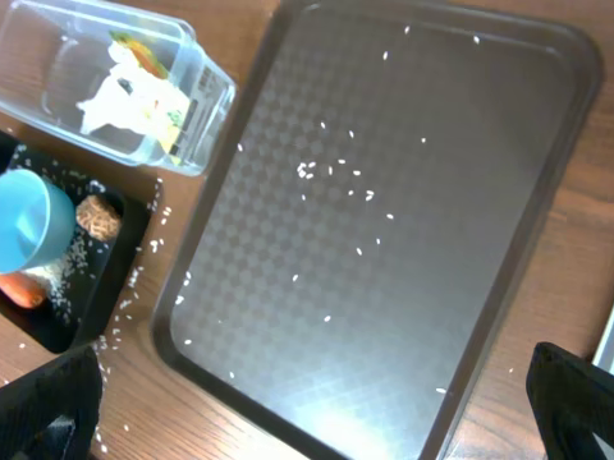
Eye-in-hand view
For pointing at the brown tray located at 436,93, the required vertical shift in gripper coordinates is up.
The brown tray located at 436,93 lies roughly 12.9 inches from the fingertips.
